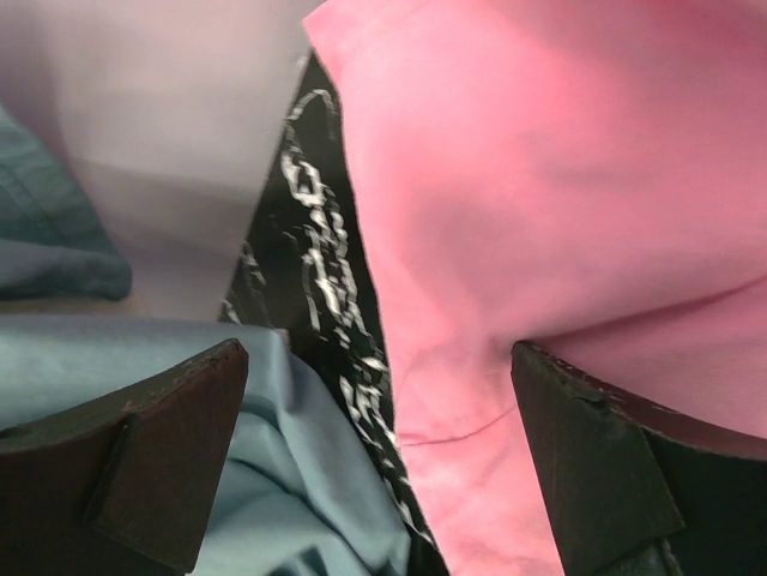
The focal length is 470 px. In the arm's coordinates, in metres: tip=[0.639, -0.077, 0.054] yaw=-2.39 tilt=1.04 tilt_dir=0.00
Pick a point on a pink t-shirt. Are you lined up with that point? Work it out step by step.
Pink t-shirt: pixel (557, 156)
Spot straight below the gripper: (420, 341)
Gap right in the image ~ 0.042 m
Gap up in the image ~ 0.061 m
Image right, in the arm's axes = (cos(yaw), sin(yaw)) = (cos(-2.39), sin(-2.39)) = (-0.731, -0.683)
Image up, in the arm's axes = (-sin(yaw), cos(yaw)) = (0.683, -0.731)
Move = gap right * image right + gap up * image up = 0.042 * (-0.731, -0.683) + 0.061 * (0.683, -0.731) = (0.011, -0.073) m
Target = tip + move = (0.639, -0.077) + (0.011, -0.073) = (0.650, -0.150) m
Distance to move = sqrt(0.011**2 + (-0.073)**2) = 0.074 m
Lined up (within 0.02 m)? 0.074 >= 0.02, so no
